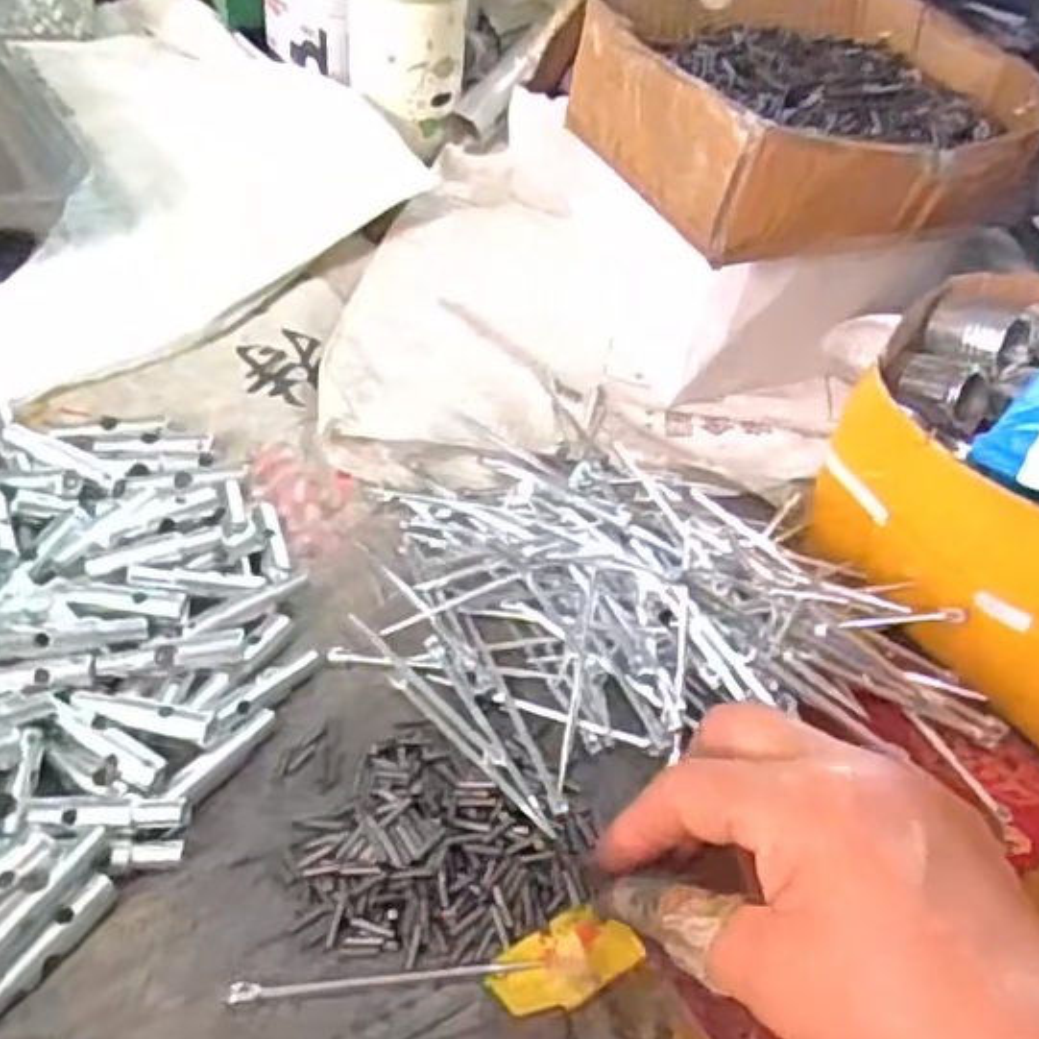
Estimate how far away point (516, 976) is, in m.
0.323
